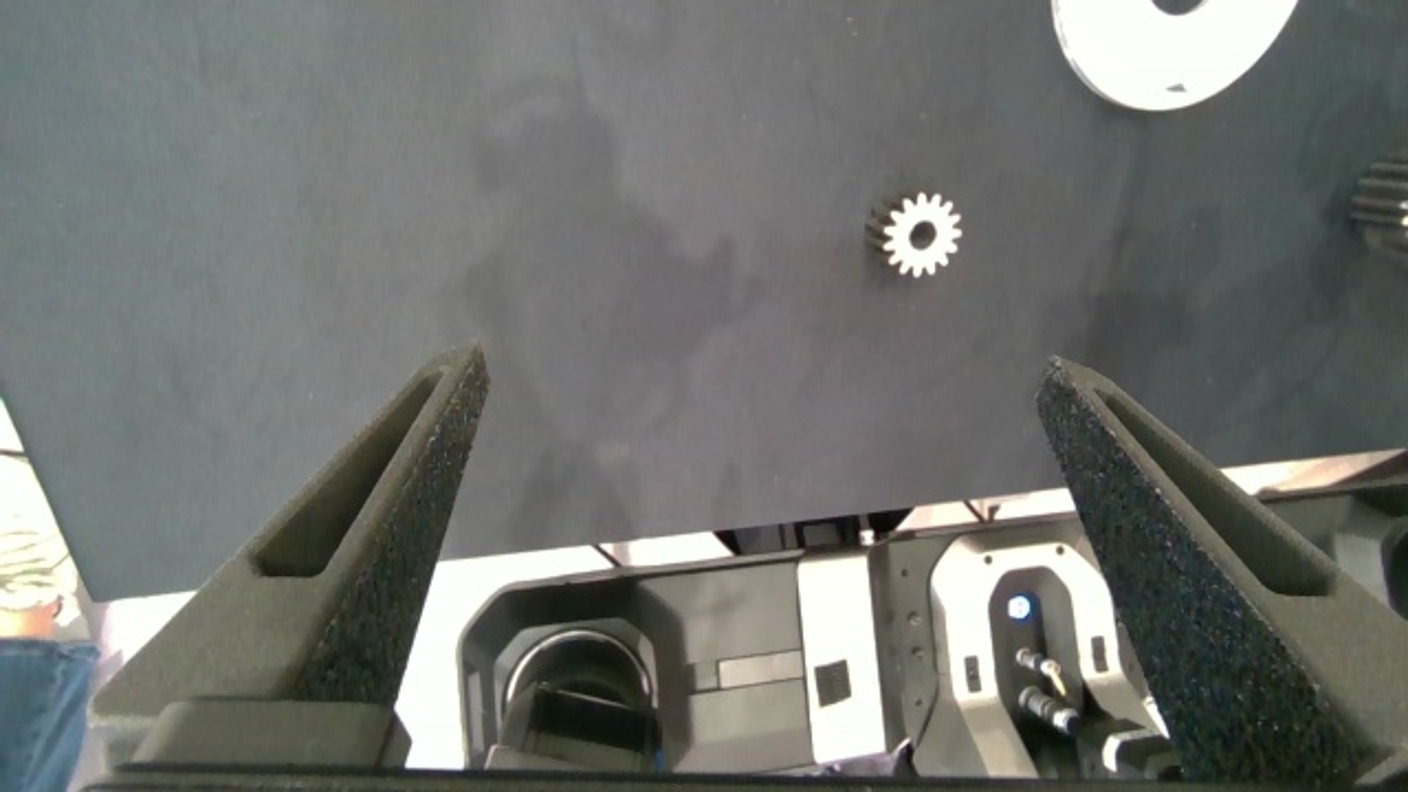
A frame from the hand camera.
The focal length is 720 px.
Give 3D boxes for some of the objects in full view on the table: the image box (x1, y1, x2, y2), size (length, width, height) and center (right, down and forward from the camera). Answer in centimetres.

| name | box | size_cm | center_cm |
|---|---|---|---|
| small metal gear | [867, 194, 961, 277] | [3.9, 3.9, 2.4] | [10.7, -8.6, 36.9] |

